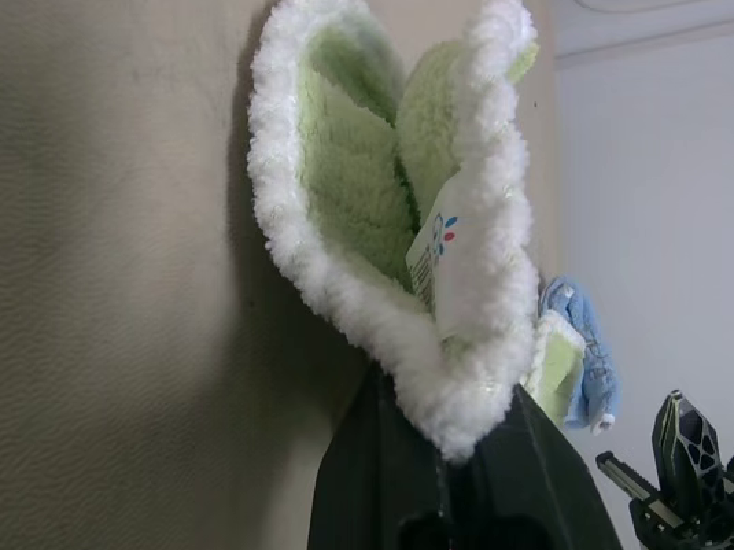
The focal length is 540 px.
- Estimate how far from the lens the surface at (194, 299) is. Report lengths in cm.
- Around 8.0 cm.
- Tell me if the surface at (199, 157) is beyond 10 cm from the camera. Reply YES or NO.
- NO.
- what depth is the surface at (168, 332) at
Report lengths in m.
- The depth is 0.076 m.
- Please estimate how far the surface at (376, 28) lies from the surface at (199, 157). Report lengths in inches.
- About 2.2 in.
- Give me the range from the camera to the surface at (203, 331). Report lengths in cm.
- Around 8.1 cm.
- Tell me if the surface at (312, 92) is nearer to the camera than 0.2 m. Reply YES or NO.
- YES.
